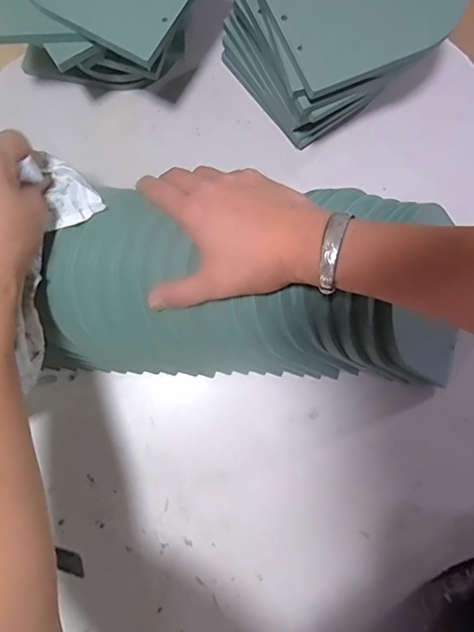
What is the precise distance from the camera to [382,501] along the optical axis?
0.446 metres

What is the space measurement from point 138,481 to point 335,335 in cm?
24.6

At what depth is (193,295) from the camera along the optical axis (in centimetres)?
30.2

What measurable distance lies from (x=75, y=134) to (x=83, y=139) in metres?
0.014

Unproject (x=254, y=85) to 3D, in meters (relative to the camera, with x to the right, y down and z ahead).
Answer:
(0.019, -0.258, 0.453)

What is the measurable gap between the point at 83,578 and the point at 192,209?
36.7cm

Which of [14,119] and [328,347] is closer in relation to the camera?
[328,347]

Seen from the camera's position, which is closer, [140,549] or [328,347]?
[328,347]

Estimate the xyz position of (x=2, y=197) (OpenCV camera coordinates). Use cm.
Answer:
(-14.8, -7.5, 25.4)

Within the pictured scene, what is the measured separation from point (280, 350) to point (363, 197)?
14.7 cm

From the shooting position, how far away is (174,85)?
1.557 feet

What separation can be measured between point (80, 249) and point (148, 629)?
14.09 inches

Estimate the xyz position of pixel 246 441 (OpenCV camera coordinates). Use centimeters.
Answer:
(0.8, 12.4, 44.3)

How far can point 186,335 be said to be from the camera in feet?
1.115

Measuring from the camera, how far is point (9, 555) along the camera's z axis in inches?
8.74

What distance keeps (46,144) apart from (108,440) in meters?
0.335

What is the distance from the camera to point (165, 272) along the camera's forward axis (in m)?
0.319

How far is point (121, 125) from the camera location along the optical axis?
460 mm

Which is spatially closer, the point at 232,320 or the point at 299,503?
the point at 232,320

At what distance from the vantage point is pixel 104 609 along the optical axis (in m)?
0.423

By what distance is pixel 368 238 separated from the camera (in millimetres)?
259
